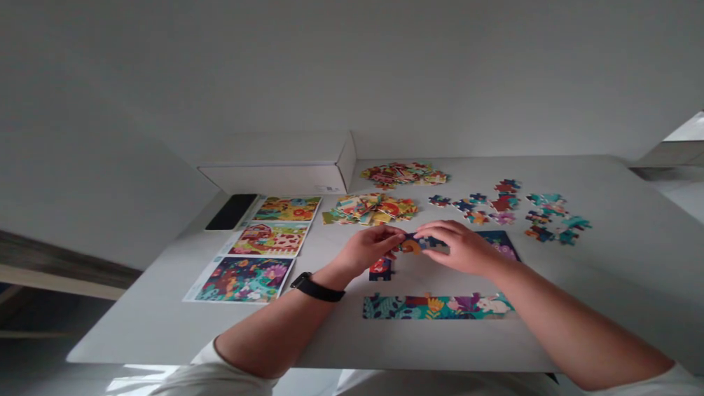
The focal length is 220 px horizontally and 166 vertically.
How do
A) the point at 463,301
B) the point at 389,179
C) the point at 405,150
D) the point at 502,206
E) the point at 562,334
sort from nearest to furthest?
the point at 562,334 < the point at 463,301 < the point at 502,206 < the point at 389,179 < the point at 405,150

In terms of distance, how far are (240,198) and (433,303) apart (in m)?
0.62

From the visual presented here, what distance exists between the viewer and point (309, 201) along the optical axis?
0.65m

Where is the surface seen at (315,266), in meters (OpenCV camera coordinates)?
(-0.076, 0.190, 0.458)

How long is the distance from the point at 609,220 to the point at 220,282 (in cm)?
89.5

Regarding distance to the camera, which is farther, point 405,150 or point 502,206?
point 405,150

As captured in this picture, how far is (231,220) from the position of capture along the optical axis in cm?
62.8

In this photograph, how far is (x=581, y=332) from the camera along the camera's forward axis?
200 mm

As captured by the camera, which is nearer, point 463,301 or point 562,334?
point 562,334

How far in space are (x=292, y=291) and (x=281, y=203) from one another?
1.270 ft

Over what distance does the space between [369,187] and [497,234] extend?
0.39 metres

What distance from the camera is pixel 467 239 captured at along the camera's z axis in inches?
12.07

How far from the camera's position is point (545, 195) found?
51.7 cm

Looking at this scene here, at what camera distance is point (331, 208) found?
600 millimetres

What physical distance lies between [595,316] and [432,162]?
2.046 ft

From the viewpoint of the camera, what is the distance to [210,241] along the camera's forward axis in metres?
0.58

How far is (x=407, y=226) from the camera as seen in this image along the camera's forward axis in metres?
0.51

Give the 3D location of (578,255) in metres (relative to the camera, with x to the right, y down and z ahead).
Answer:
(0.472, 0.153, 0.369)

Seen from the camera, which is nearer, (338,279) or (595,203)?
(338,279)

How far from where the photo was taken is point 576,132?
0.69 metres

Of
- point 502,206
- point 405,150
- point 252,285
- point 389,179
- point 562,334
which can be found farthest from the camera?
point 405,150

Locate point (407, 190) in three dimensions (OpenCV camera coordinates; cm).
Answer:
(16.0, -3.0, 62.3)

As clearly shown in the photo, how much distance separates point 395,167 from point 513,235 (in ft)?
1.38
